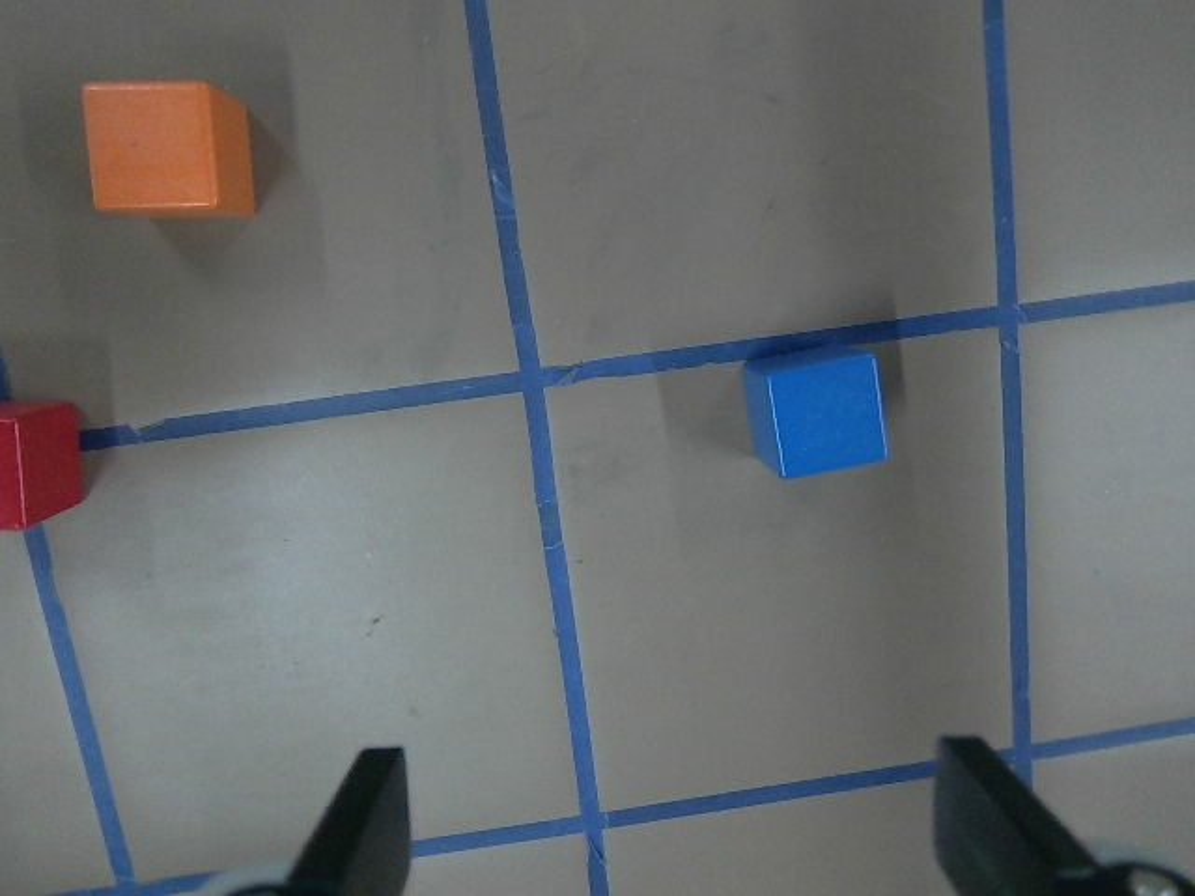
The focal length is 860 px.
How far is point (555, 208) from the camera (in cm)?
40.2
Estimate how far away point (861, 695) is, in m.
0.457
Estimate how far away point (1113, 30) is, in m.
0.405
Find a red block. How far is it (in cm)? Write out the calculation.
Position in the image: (40, 430)
Edge pixels: (42, 404), (42, 519)
Span in pixels = 519 - 404 = 115 px
Actual span ~ 5.1 cm
Depth = focal length * actual span / span in pixels = 860 * 5.1 / 115 = 38.1 cm
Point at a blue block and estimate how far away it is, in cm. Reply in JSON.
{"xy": [815, 406], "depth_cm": 37.7}
